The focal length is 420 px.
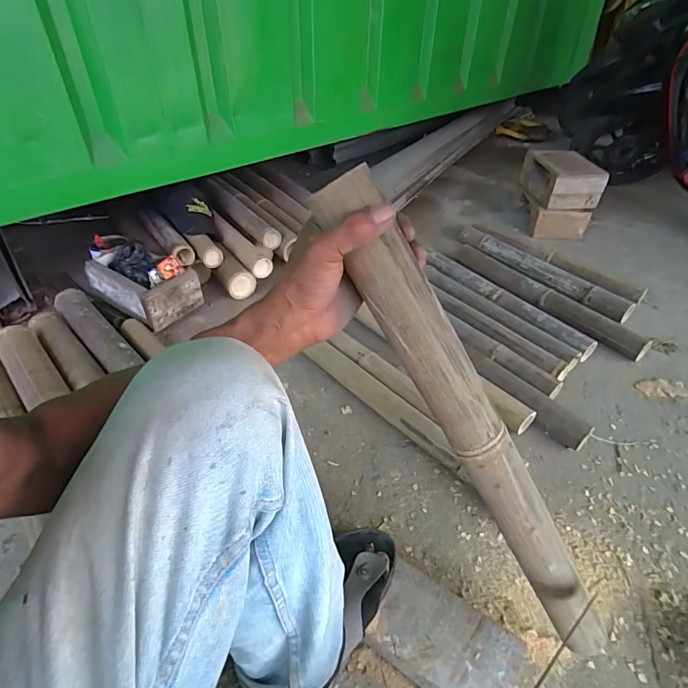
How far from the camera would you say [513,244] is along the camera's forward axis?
155.1cm

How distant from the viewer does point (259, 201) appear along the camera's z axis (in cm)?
171.2

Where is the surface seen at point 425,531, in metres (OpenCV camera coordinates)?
(0.147, 0.338, 0.766)

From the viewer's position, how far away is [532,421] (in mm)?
929

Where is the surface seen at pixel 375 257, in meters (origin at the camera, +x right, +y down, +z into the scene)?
(0.026, -0.070, 0.344)

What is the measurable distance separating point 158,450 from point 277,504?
0.289 ft

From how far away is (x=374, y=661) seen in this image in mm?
616

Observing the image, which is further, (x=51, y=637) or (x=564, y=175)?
(x=564, y=175)

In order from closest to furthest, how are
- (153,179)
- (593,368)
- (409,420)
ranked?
(409,420), (593,368), (153,179)

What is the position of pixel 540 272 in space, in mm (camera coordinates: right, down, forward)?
(657, -238, 1417)

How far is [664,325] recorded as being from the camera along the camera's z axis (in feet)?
4.270

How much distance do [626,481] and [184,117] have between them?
4.954 ft

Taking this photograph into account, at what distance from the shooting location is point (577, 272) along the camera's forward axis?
1382mm

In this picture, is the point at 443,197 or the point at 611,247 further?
the point at 443,197

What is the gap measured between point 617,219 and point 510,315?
1.216 metres

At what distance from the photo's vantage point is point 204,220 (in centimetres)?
142.0

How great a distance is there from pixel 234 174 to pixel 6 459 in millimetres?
1816

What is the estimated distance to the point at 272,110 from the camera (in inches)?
60.44

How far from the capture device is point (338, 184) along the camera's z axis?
0.321m

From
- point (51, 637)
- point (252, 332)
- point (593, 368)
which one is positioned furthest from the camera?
point (593, 368)

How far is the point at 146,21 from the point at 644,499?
5.623 ft

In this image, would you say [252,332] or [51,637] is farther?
[252,332]

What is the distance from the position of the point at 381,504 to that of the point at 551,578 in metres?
0.352
